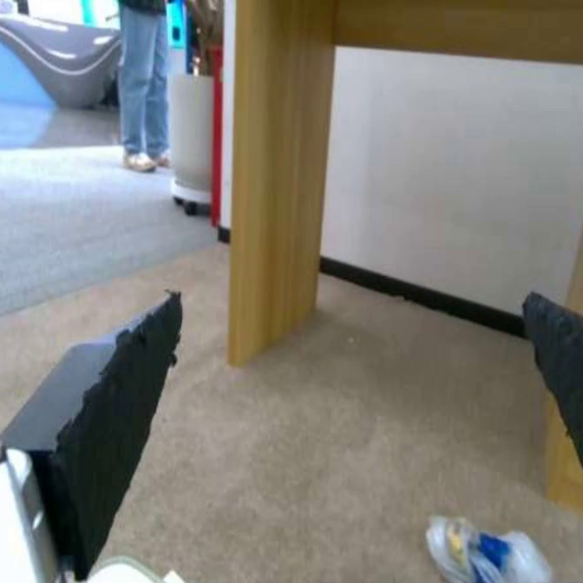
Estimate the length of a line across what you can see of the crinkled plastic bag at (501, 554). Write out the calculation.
Physical span ≈ 14.4 cm
Endpoints: (429, 549), (543, 557)
Span in pixels = √((543 - 429)² + (557 - 549)²) = 114 px
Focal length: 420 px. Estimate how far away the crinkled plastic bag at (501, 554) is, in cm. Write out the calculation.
Depth = focal length · physical span / span in pixels = 420 · 14.4 / 114 = 53.1 cm
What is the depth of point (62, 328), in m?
1.002
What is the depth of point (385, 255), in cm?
139.4
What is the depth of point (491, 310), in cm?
126.6
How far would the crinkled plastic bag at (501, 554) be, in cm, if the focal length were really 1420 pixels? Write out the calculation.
Depth = focal length · physical span / span in pixels = 1420 · 14.4 / 114 = 179.4 cm
